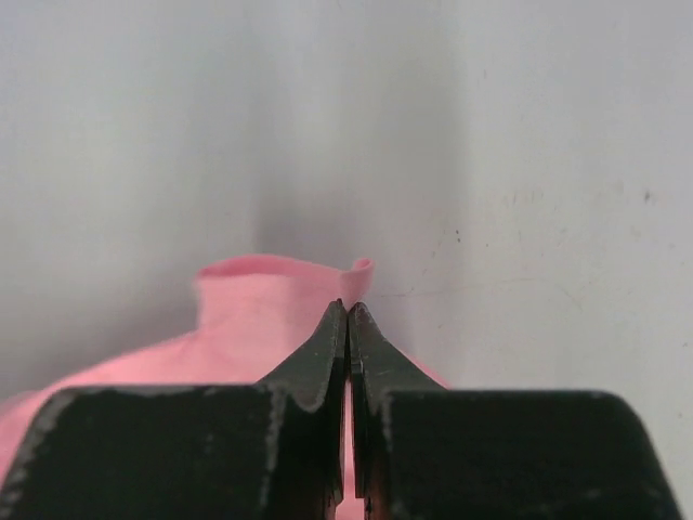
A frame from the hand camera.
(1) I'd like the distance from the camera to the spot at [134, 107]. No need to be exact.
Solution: Somewhere near 0.35 meters.
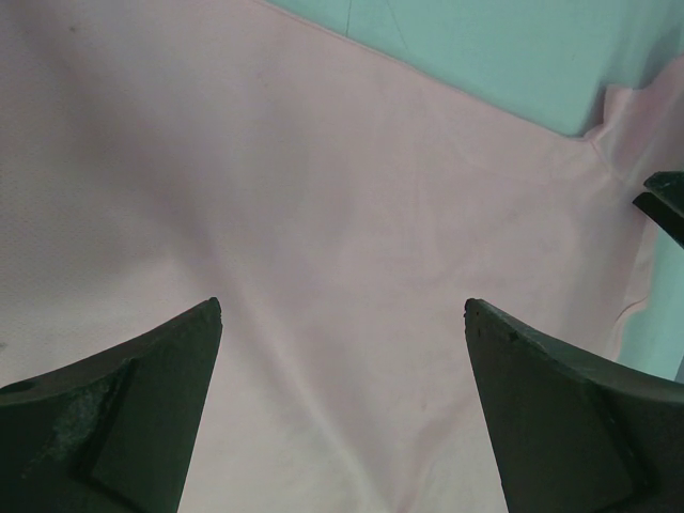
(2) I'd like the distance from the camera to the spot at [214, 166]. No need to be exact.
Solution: Somewhere near 0.16 meters.
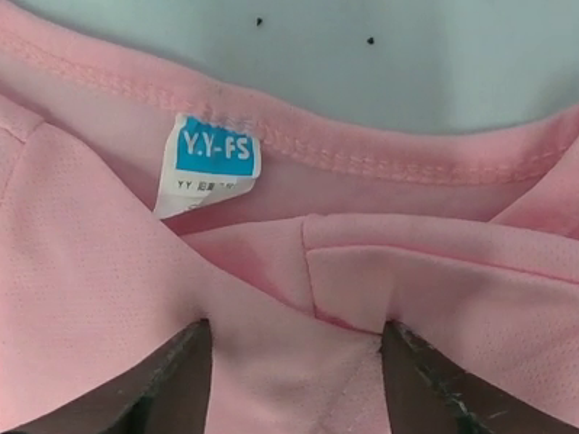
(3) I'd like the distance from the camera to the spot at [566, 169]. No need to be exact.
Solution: Somewhere near 0.13 meters.
